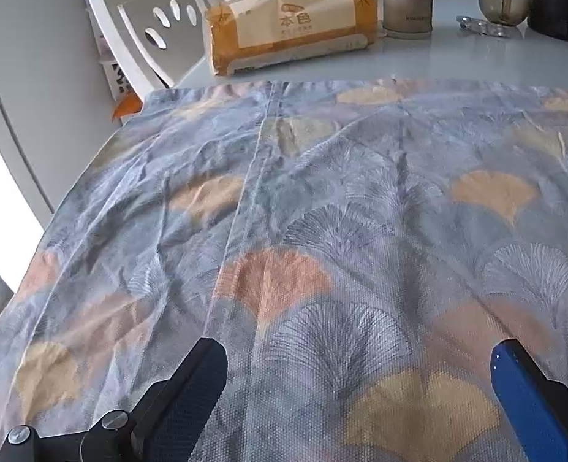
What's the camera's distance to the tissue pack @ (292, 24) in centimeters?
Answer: 36.7 cm.
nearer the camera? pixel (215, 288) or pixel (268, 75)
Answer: Pixel (215, 288).
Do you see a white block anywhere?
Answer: No.
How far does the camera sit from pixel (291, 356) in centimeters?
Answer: 14.4 cm.
